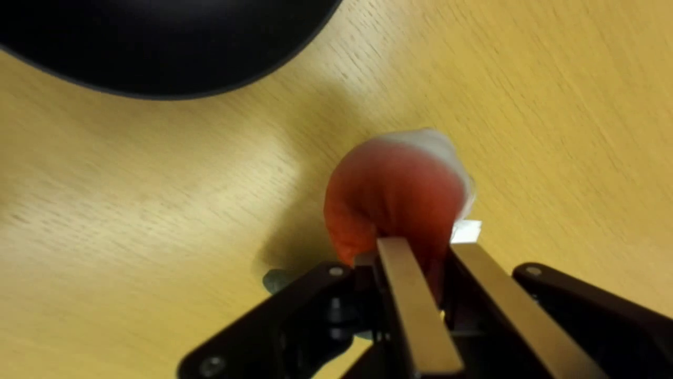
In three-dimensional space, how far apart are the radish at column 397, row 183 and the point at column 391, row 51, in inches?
5.0 in

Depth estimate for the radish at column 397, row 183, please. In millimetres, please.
146 mm

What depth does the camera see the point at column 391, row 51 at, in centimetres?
24.0 cm

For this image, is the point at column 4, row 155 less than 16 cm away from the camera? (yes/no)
no

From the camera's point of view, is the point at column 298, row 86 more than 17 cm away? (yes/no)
yes

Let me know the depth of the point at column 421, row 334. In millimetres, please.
83 mm

